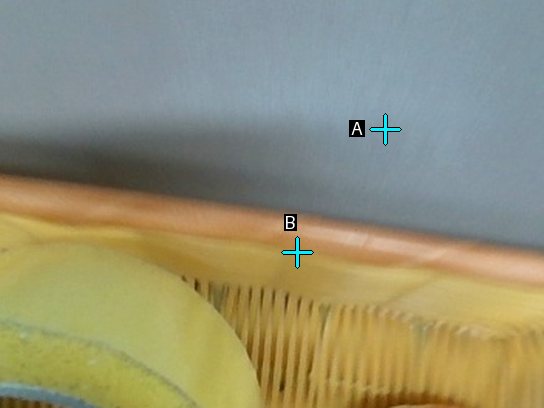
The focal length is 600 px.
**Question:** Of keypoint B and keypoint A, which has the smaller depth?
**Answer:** keypoint B

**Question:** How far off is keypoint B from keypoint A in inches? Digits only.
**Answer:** 3.4

